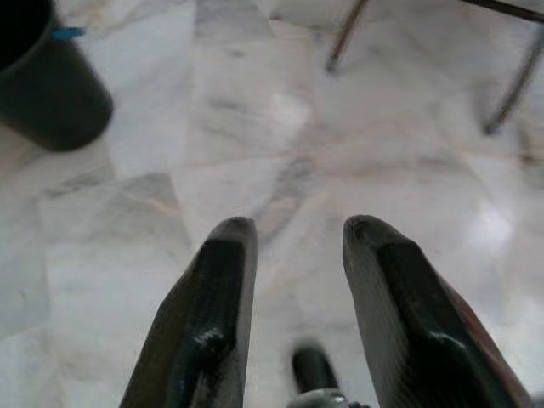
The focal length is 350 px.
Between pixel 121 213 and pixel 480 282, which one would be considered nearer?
pixel 480 282

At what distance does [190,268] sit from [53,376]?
82.8 cm

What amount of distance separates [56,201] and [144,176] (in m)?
0.233

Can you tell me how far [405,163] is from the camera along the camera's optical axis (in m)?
0.808

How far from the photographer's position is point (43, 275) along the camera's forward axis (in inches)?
31.22

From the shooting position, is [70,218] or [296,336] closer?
[296,336]

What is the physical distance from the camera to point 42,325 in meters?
0.745

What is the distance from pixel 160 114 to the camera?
2.963 ft

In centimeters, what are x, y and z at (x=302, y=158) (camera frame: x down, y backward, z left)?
(-11.2, -82.1, -6.1)

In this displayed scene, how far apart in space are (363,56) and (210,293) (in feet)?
3.186

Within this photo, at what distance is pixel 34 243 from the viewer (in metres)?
0.825

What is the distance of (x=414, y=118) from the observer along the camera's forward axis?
84.2 cm

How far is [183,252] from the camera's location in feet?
2.486

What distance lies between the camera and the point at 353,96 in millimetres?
872

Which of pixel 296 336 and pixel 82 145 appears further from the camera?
pixel 82 145

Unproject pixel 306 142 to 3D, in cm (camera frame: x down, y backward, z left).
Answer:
(-15.3, -83.7, -7.3)

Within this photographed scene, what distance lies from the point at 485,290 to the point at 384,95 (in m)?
0.500
